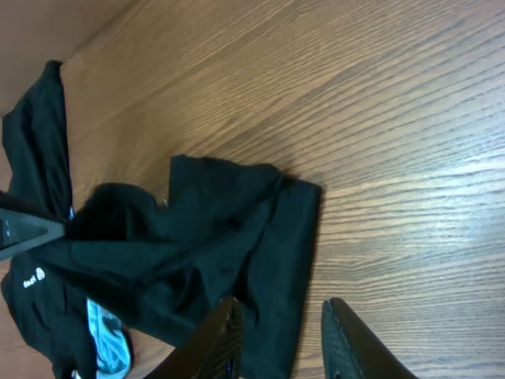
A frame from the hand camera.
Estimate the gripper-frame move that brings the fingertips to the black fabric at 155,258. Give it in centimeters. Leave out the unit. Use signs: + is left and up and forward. [15.7, -19.5, 29.1]
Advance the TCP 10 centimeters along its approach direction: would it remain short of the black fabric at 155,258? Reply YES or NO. YES
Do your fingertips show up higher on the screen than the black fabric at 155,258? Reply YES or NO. NO
